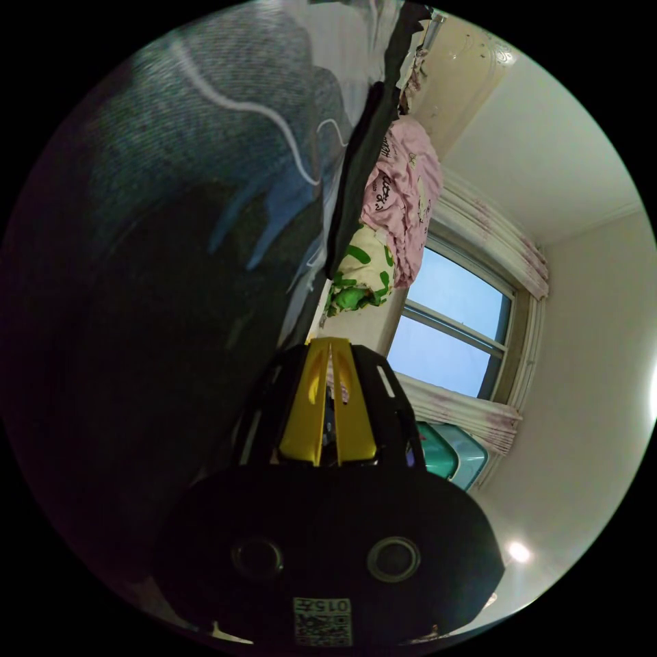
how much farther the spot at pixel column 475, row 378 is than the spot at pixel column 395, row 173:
1.20 metres
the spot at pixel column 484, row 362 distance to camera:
1.77 metres
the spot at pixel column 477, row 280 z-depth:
1.84 metres
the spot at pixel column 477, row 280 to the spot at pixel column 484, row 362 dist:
0.96 metres
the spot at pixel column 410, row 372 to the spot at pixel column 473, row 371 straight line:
0.82 metres
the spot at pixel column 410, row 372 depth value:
1.73 metres
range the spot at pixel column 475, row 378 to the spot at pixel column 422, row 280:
1.25 metres
